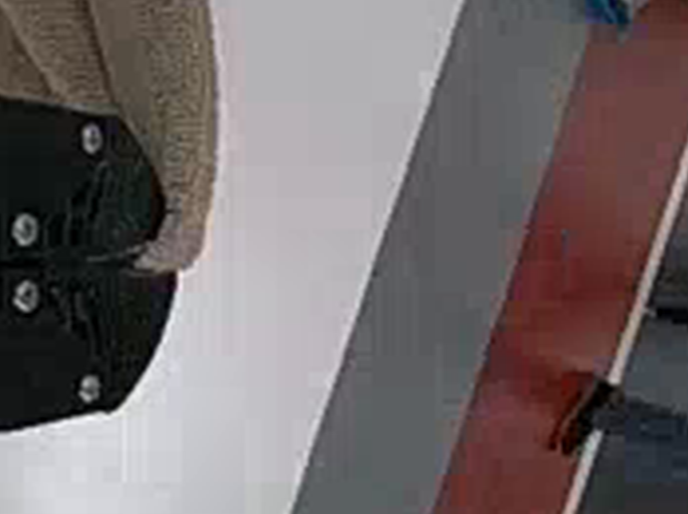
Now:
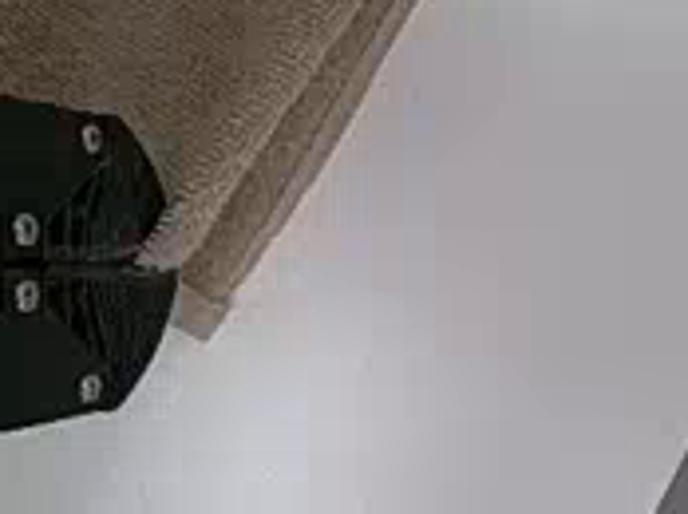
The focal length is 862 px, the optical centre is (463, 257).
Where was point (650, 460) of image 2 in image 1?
[345, 264]
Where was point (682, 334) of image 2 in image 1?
[350, 157]
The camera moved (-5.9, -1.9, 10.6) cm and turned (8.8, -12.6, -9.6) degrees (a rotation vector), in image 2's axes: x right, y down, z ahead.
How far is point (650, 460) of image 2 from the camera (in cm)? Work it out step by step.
Match in image 1: (345, 264)
Lens distortion: small
Without the rotation = (345, 264) rotated by (-8.8, 12.6, 9.6) degrees = (524, 393)
Parallax in x = 524 - 650 = -126 px
Pixels from centre = 524 - 463 = 61 px
Depth = (focal length * move right - pixels from centre * move ahead) / parallax = (862 * (-5.9) - 61 * 10.6) / (-126) = (-5085.8 - 646.6) / (-126) = -5732.4 / (-126) = 45.5 cm
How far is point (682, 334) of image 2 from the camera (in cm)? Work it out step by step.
Match in image 1: (350, 157)
Lens distortion: small
Without the rotation = (350, 157) rotated by (-8.8, 12.6, 9.6) degrees = (547, 288)
Parallax in x = 547 - 682 = -135 px
Pixels from centre = 547 - 463 = 84 px
Depth = (focal length * move right - pixels from centre * move ahead) / parallax = (862 * (-5.9) - 84 * 10.6) / (-135) = (-5085.8 - 890.4) / (-135) = -5976.2 / (-135) = 44.3 cm
